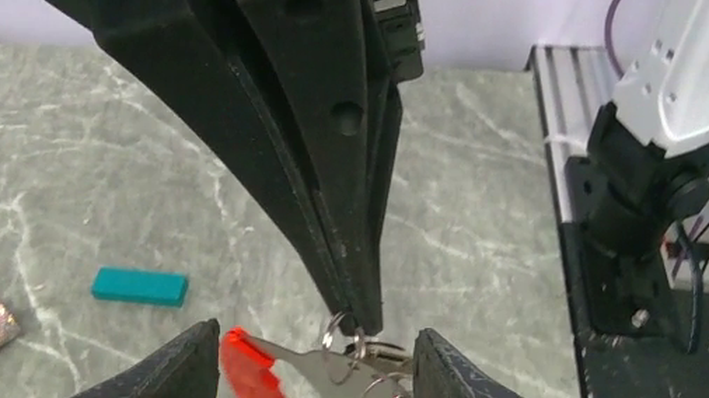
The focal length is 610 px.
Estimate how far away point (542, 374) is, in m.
0.468
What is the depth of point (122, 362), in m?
0.474
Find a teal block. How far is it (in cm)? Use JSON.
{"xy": [129, 285], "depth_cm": 50.2}
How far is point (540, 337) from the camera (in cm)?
48.8
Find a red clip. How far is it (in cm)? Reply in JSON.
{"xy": [252, 381], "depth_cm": 24.0}
